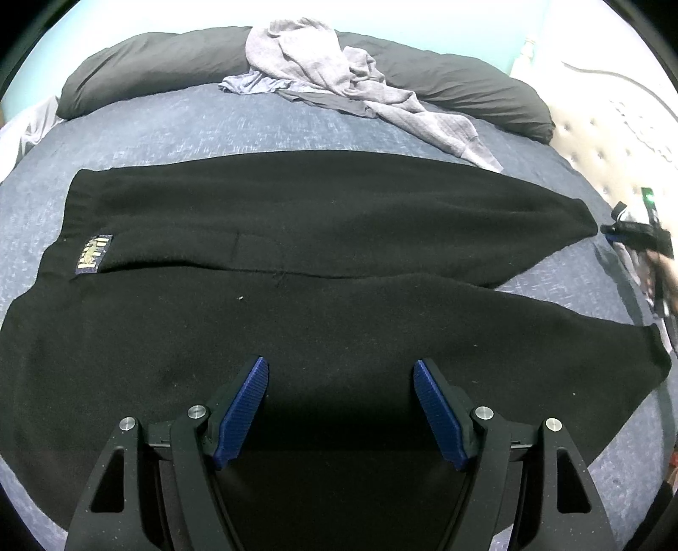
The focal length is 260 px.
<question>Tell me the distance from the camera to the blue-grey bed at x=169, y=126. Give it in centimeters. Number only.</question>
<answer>29.3</answer>
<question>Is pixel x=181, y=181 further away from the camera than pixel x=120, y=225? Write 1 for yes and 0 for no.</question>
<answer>1</answer>
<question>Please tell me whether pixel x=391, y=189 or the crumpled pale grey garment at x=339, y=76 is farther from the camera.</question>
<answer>crumpled pale grey garment at x=339, y=76</answer>
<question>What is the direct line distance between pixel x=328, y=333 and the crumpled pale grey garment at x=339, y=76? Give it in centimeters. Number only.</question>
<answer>60.4</answer>
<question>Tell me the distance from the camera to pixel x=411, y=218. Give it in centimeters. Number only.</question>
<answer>19.4</answer>
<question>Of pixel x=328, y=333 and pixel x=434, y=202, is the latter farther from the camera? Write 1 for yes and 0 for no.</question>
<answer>1</answer>
